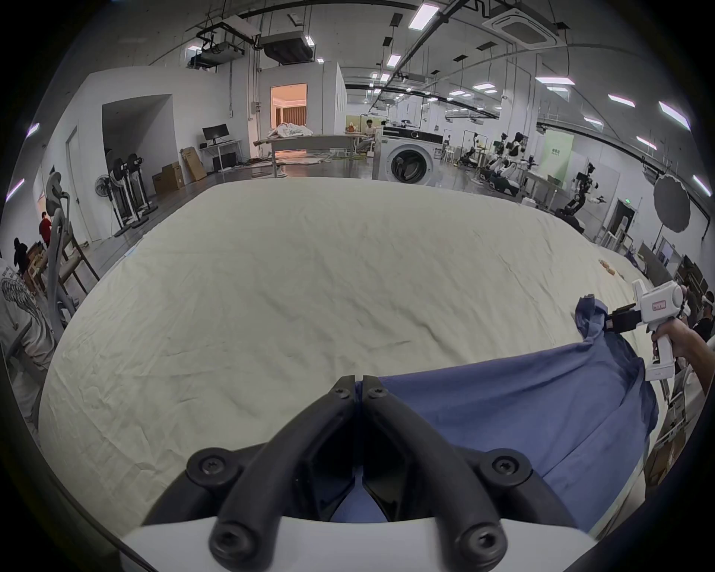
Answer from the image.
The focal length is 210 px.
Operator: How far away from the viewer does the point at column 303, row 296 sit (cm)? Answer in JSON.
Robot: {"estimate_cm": 27.1}
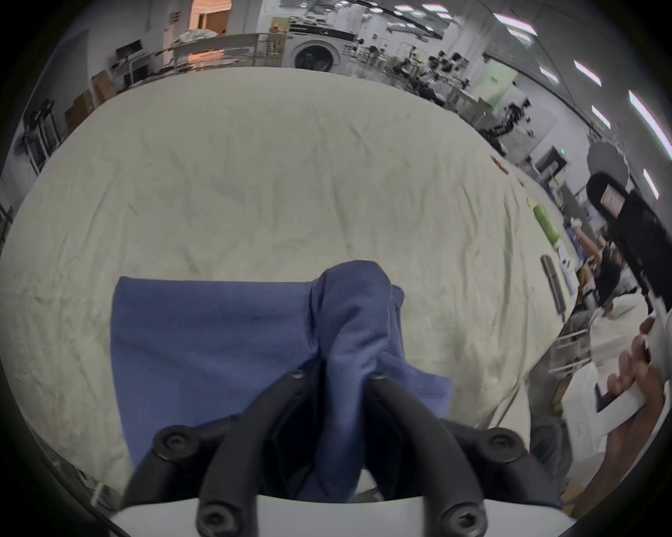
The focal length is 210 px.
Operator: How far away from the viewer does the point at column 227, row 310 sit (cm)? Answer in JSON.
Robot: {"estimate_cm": 10.4}
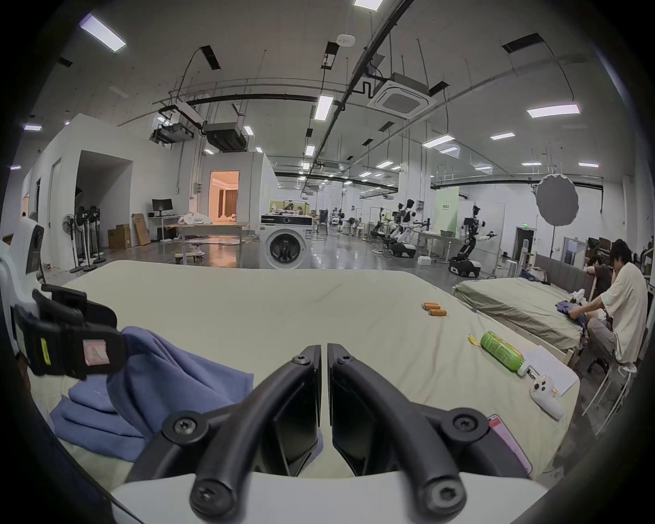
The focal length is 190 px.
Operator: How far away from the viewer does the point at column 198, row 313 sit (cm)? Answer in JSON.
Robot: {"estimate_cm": 48.3}
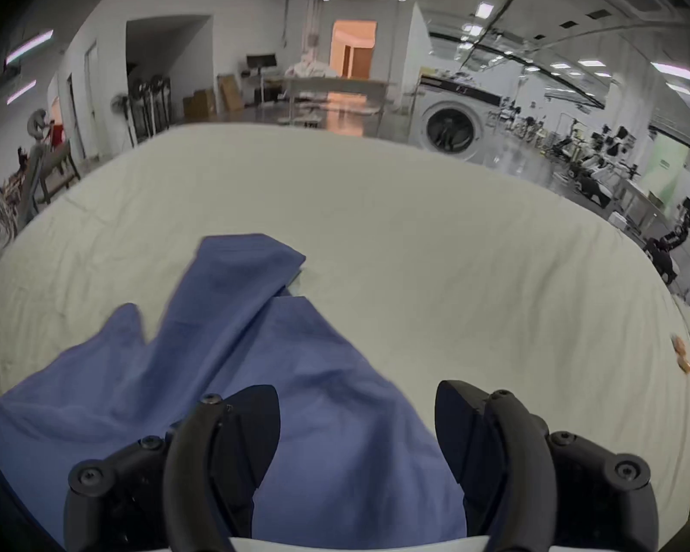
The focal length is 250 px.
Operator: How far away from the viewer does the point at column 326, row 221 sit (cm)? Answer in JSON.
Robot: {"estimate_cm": 30.3}
